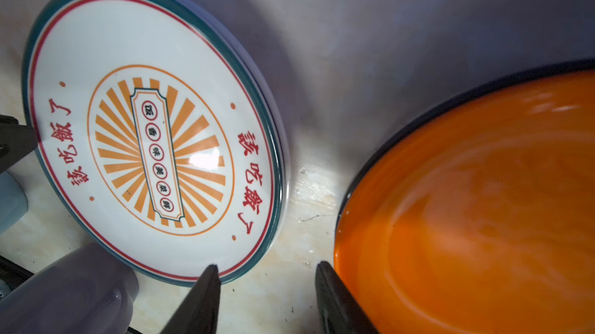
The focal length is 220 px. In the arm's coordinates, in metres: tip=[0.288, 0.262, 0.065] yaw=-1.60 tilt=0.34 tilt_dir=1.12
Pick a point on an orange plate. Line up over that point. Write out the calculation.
Orange plate: at (474, 216)
Spot straight below the gripper: (291, 205)
Gap right in the image ≈ 0.089 m
Gap up in the image ≈ 0.018 m (measured in the arm's xy plane; from this camera angle, the point appears below the landing spot)
Image right, in the arm's axes = (cos(yaw), sin(yaw)) = (cos(-1.60), sin(-1.60)) = (-0.029, -1.000)
Image up, in the arm's axes = (-sin(yaw), cos(yaw)) = (1.000, -0.029)
Move = gap right × image right + gap up × image up = 0.089 × (-0.029, -1.000) + 0.018 × (1.000, -0.029) = (0.015, -0.090) m
New position = tip + move = (0.288, 0.262) + (0.015, -0.090) = (0.303, 0.172) m
Distance to move = √(0.015² + (-0.090)²) = 0.091 m
Already lined up (within 0.02 m)? 0.091 ≥ 0.02, so no
